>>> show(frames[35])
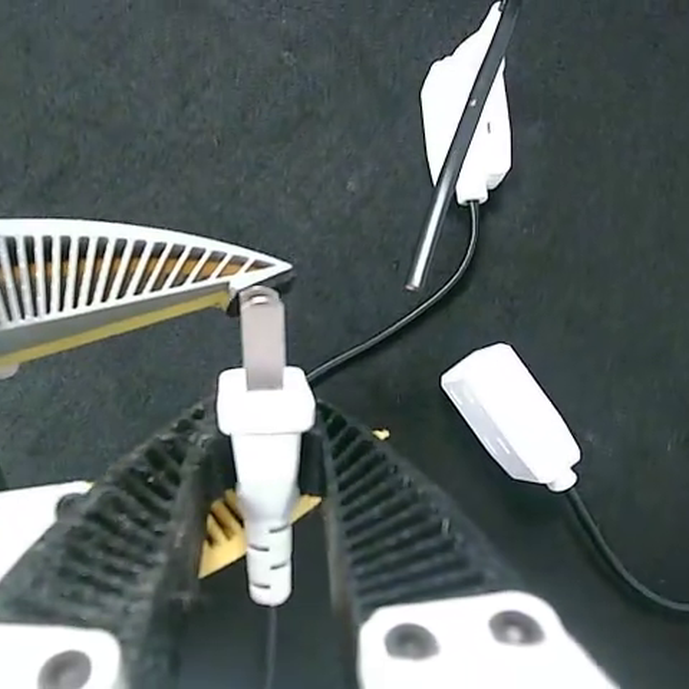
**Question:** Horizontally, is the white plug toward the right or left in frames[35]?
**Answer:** Right.

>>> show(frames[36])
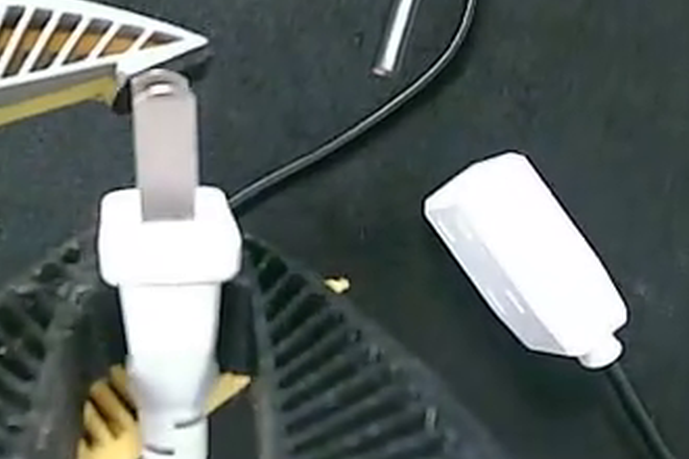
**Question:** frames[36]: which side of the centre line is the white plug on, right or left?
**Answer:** Right.

